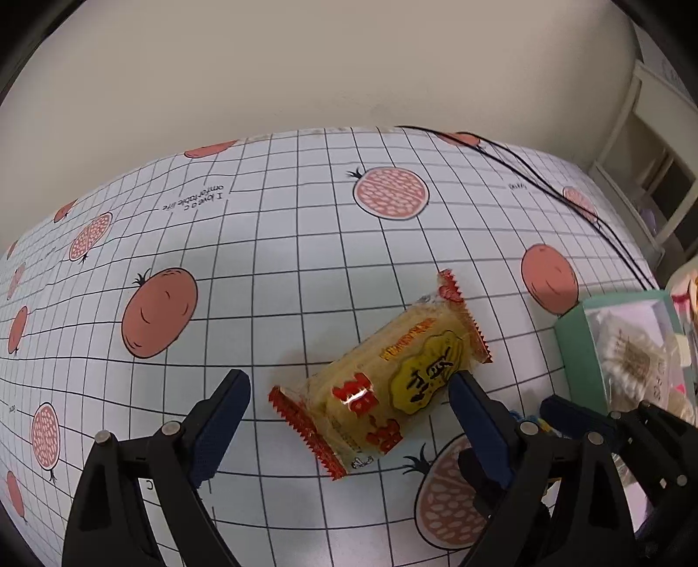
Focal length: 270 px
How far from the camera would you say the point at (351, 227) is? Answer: About 0.186 m.
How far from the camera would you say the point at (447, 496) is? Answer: About 0.104 m.
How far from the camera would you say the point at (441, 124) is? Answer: About 0.300 m.
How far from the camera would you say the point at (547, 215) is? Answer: About 0.209 m.
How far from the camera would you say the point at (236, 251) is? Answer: About 0.174 m.
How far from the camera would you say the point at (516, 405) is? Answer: About 0.126 m.
